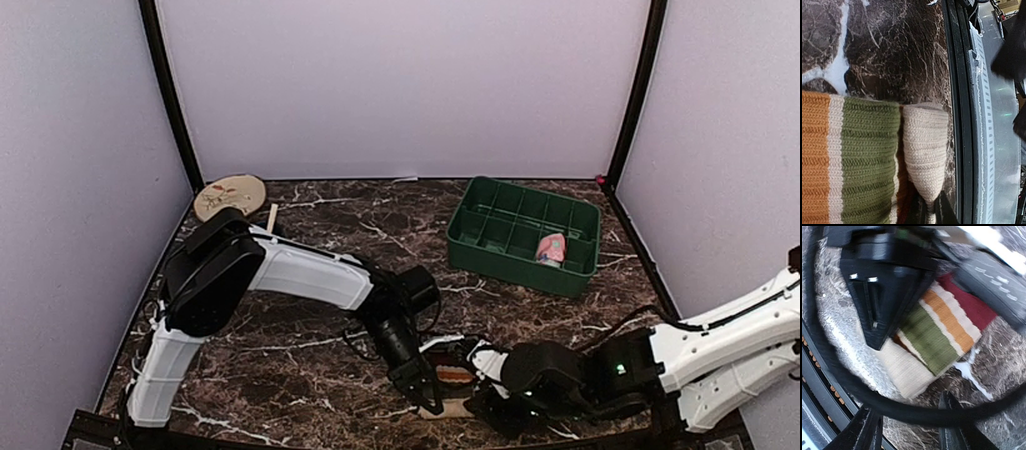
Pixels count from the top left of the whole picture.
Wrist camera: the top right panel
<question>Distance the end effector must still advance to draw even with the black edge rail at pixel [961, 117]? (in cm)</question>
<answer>Roughly 9.4 cm</answer>
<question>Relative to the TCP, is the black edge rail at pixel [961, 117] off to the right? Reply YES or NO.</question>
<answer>YES</answer>
